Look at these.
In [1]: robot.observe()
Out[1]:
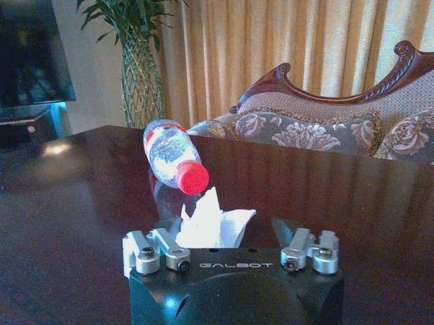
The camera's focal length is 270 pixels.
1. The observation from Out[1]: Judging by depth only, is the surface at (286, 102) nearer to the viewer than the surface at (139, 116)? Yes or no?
Yes
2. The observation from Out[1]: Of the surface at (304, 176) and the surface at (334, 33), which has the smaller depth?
The surface at (304, 176)
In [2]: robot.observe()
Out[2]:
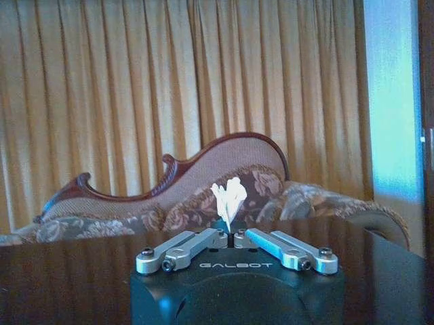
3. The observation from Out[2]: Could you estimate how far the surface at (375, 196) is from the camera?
About 2.02 meters
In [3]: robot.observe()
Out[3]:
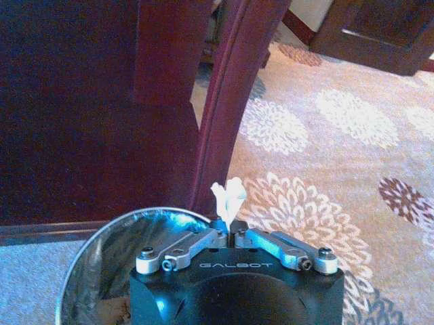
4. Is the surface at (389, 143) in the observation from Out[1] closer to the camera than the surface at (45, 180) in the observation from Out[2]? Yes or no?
Yes
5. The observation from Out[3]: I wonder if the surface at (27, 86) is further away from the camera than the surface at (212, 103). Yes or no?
Yes
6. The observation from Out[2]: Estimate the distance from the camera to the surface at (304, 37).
About 2.37 meters
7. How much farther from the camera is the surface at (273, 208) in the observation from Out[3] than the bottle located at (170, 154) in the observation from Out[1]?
0.47 meters
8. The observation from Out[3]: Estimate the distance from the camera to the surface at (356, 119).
About 1.27 meters
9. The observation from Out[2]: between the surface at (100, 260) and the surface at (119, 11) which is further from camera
The surface at (119, 11)
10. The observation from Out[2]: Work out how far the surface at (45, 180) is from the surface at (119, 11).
About 1.57 meters
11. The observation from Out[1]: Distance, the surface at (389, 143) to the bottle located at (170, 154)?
About 1.15 meters
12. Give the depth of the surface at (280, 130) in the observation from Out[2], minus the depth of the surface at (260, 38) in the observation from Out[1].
0.36 meters
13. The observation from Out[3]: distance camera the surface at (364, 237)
About 0.79 meters
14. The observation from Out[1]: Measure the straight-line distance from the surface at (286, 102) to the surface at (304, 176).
About 1.26 meters
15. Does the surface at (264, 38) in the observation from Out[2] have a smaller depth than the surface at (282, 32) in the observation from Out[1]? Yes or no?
No
